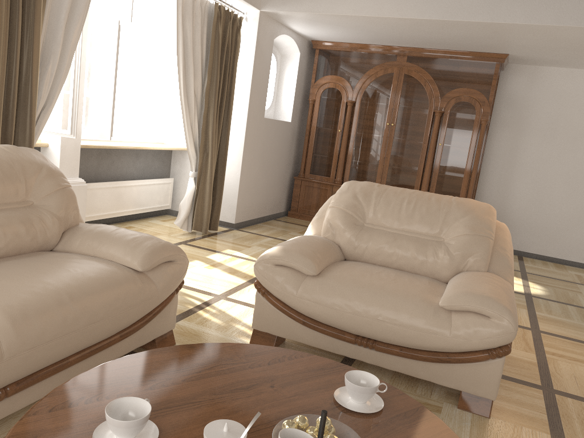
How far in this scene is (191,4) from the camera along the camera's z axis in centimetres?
437

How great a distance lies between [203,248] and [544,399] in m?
2.95

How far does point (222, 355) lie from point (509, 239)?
197 centimetres

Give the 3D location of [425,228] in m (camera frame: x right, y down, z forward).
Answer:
(0.77, 0.05, 2.90)

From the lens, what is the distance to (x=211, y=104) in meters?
4.80

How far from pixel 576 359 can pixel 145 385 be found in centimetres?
282

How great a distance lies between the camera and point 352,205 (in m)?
3.05

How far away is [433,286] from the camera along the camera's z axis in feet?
8.48

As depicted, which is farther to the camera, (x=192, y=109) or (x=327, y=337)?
(x=192, y=109)

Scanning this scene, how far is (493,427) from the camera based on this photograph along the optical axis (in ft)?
7.30

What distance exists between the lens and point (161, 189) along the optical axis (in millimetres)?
5537

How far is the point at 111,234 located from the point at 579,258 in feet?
18.7

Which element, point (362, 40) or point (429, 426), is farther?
point (362, 40)

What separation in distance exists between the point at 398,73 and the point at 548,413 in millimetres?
4575

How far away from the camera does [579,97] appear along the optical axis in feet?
19.4

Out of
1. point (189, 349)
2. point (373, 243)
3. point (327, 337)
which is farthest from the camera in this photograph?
point (373, 243)

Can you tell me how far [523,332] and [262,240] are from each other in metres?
2.61

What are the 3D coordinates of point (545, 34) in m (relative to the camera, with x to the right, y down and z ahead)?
(2.28, -1.66, 4.55)

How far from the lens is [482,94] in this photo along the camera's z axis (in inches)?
228

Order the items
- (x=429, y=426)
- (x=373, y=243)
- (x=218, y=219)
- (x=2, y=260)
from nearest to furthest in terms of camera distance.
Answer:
1. (x=429, y=426)
2. (x=2, y=260)
3. (x=373, y=243)
4. (x=218, y=219)

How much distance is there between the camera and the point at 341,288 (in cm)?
250

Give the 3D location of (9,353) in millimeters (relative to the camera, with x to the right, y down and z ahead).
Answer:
(-897, 427, 1609)

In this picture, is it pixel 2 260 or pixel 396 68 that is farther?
pixel 396 68
